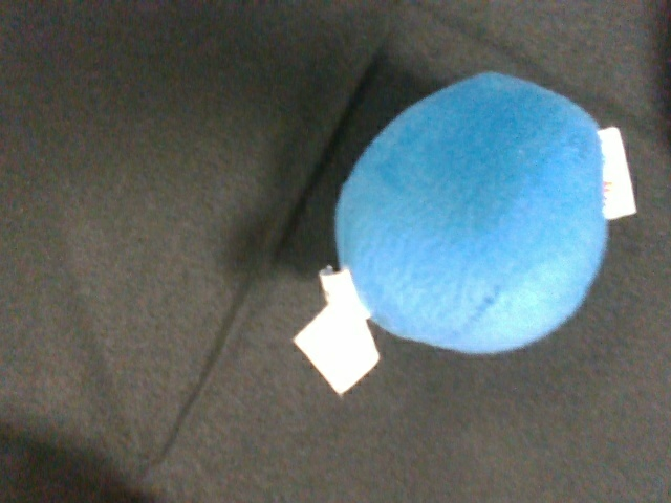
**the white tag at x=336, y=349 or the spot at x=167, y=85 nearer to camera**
The white tag at x=336, y=349

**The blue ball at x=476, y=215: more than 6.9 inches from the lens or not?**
No

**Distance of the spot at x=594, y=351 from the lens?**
Around 7.8 inches

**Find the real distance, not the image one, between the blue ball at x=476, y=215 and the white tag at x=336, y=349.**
Around 1.7 inches

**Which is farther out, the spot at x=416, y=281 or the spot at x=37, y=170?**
The spot at x=37, y=170

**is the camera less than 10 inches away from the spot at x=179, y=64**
Yes

